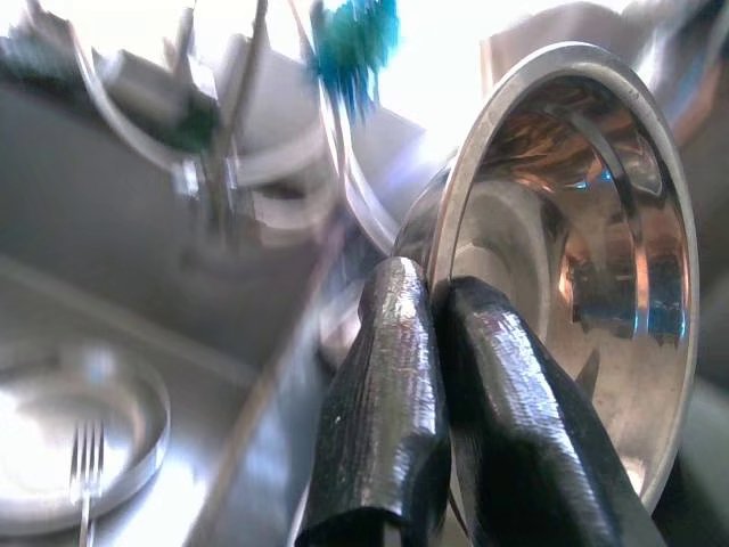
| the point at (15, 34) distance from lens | 42.8 centimetres |
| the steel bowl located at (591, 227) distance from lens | 16.9 centimetres |
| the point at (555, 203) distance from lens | 16.6 centimetres |
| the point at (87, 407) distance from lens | 43.3 centimetres |
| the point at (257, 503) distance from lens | 19.3 centimetres |
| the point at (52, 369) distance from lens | 44.4 centimetres |
